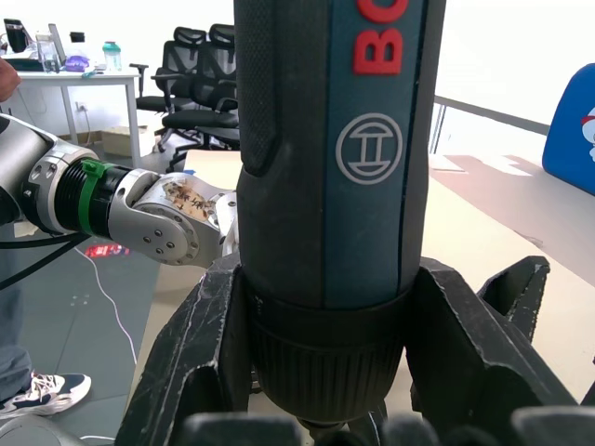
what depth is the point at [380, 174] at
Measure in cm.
Looks like 6.1 centimetres.
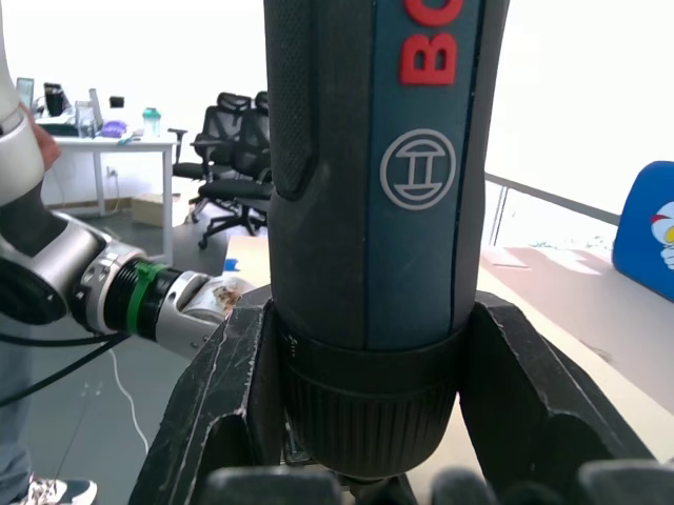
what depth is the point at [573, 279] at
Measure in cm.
Looks like 63.6 centimetres.
